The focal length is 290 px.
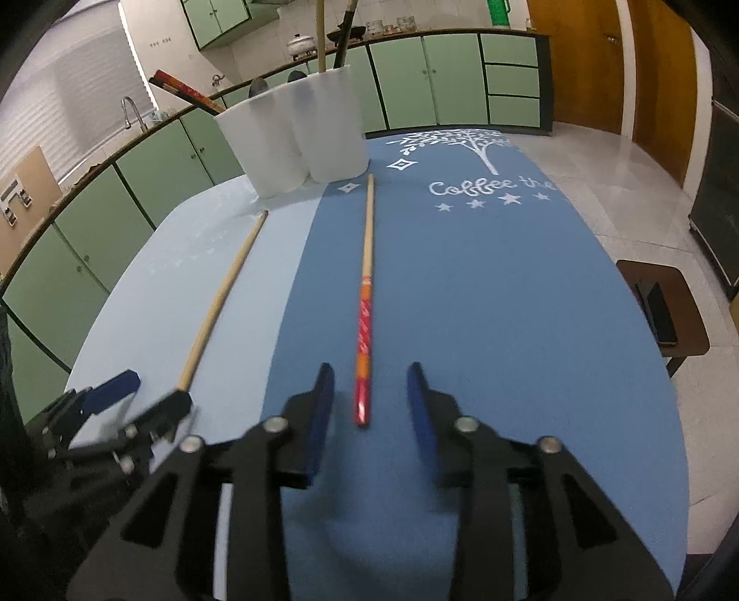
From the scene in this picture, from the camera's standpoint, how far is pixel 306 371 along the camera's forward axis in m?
0.145

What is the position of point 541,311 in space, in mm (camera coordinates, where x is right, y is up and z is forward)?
(92, -5, 134)

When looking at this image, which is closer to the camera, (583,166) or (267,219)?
(267,219)

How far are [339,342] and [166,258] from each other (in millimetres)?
295

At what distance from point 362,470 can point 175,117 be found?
1.862 m

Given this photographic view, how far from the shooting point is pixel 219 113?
21.9 centimetres

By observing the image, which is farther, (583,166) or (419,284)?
(583,166)

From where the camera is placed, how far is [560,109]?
5.194ft

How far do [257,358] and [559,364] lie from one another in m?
0.166

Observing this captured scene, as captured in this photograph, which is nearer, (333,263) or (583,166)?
(333,263)

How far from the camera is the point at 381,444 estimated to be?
4.42 inches

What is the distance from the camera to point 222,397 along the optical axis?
14.5 cm

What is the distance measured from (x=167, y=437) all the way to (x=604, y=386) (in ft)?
0.800

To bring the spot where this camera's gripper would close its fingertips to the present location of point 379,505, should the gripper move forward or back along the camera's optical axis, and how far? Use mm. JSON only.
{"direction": "back", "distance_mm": 35}

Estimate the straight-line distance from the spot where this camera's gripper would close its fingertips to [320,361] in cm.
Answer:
3.4

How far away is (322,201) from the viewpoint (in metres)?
0.263

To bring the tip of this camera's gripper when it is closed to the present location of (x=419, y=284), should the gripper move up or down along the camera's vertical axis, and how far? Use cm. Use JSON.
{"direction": "up", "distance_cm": 4.7}

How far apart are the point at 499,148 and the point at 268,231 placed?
27.1cm

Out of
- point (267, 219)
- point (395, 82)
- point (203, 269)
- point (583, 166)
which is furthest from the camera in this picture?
point (395, 82)

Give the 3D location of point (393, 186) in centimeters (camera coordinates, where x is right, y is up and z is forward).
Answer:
(2.1, 11.0, 25.1)

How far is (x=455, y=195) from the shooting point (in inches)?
8.65

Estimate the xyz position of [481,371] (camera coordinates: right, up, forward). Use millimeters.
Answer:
(52, -32, 123)

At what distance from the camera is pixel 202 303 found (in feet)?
0.684

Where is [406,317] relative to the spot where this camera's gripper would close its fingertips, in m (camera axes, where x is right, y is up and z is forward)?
(0.018, 0.028, 0.024)

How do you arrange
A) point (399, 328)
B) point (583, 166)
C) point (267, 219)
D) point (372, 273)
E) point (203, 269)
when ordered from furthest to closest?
point (583, 166)
point (267, 219)
point (203, 269)
point (372, 273)
point (399, 328)

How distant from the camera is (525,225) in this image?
178 millimetres

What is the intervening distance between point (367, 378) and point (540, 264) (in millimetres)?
125
